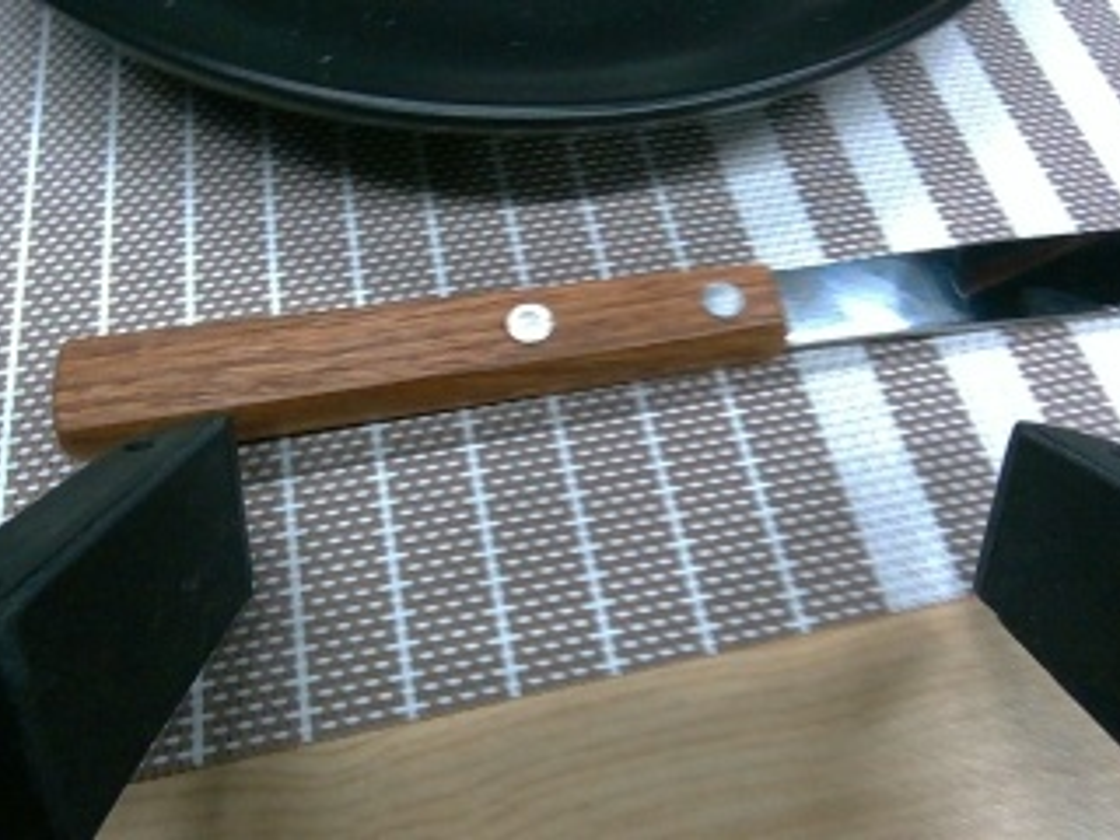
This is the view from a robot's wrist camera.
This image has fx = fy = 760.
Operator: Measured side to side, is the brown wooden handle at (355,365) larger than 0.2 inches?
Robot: Yes.
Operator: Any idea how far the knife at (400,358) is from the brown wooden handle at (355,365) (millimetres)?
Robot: 6 millimetres.
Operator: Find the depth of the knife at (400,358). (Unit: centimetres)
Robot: 10.0 centimetres.
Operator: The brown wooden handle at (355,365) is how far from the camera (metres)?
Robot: 0.099 metres.
